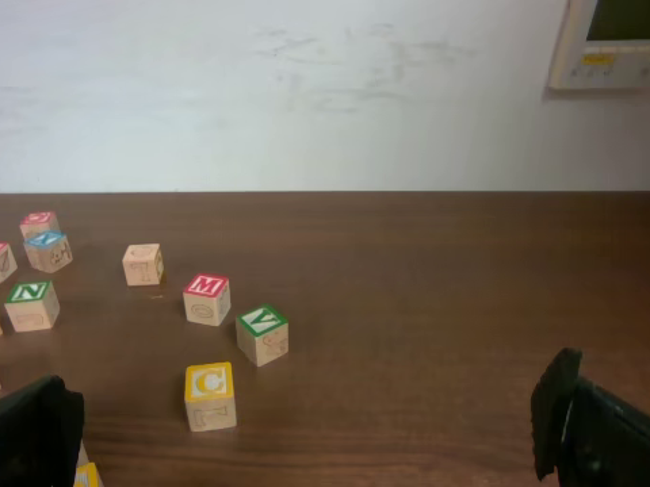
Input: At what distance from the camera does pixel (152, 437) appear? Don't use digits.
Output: twenty-seven centimetres
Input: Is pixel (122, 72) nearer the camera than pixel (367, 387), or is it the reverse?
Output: pixel (367, 387)
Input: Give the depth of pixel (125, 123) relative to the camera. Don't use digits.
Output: fifty-six centimetres
